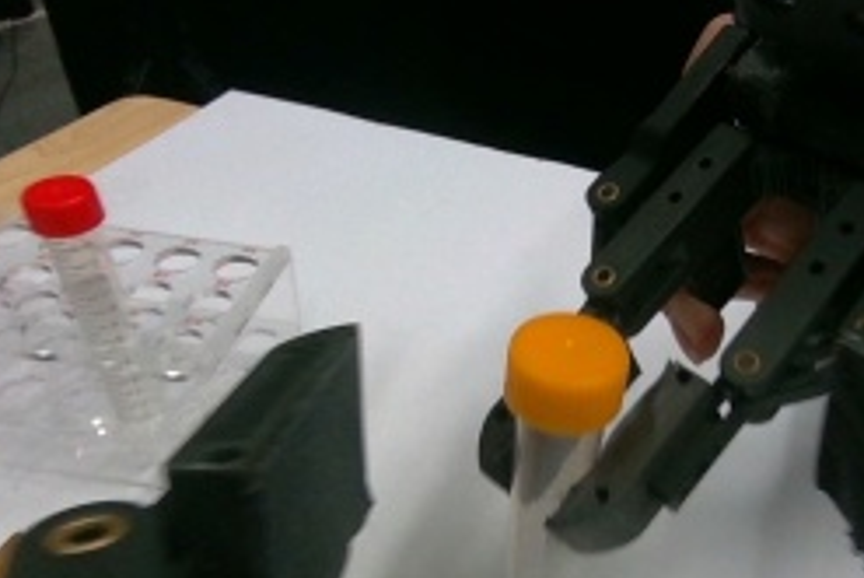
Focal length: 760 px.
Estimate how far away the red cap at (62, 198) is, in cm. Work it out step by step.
Physical span ≈ 1.9 cm
Edge pixels: (62, 176), (62, 236)
Span in the image = 236 − 176 = 60 px
Distance from the camera = focal length × physical span / span in the image = 760 × 1.9 / 60 = 24.1 cm
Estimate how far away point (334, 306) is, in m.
0.40
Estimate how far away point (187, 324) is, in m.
0.27
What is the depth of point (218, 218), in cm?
45.0
